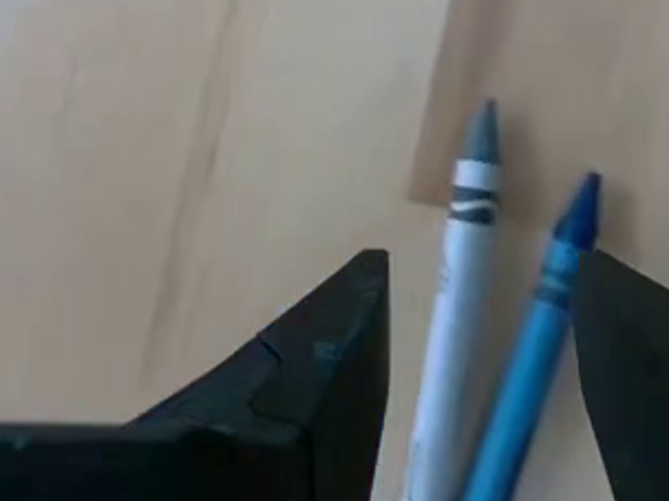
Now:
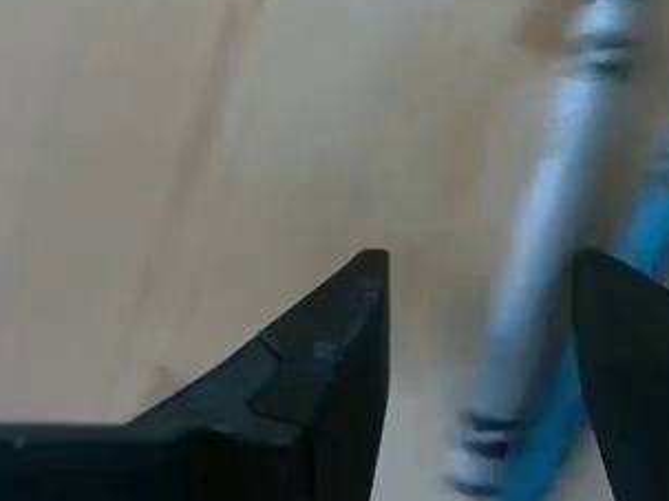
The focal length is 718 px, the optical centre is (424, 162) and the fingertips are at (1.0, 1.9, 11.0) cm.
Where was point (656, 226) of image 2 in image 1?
[536, 337]
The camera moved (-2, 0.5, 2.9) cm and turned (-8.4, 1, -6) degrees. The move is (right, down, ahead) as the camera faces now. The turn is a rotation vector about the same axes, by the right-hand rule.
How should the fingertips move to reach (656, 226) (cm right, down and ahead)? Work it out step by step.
In image 1: (536, 337)
Lens distortion: small
Without the rotation = (536, 337) rotated by (8.4, -1, 6) degrees = (508, 238)
Parallax in x = 508 - 656 = -148 px
Pixels from centre = 508 - 424 = 84 px
Depth = (focal length × move right - pixels from centre × move ahead) / parallax = (718 × (-2) - 84 × 2.9) / (-148) = (-1436 - 243.6) / (-148) = -1679.6 / (-148) = 11.3 cm
Right of the camera = (x - centre x) × depth / focal length = (656 - 424) × 11.3 / 718 = 3.7 cm
Down from the camera = (y - centre y) × depth / focal length = (226 - 162) × 11.3 / 718 = 1.0 cm
Offset = (right, down, depth) - fingertips = (3.7, 1.0, 11.3) - (1.0, 1.9, 11.0) = (2.7, -0.9, 0.3) cm
Is that point where the fingertips would close? maybe
